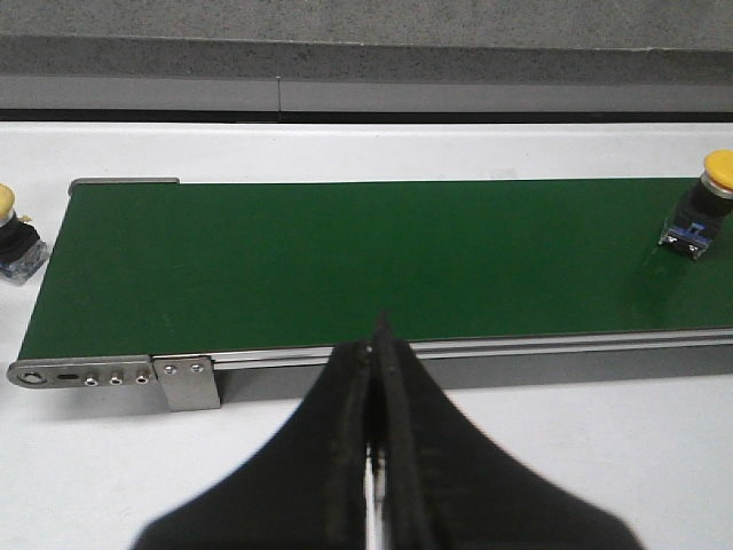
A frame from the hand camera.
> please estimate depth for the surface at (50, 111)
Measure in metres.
0.562m
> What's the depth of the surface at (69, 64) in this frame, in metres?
0.518m
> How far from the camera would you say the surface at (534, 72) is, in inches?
22.9in
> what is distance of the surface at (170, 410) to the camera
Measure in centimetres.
38.5cm
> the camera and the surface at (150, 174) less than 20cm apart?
no
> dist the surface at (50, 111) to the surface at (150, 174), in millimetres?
133mm
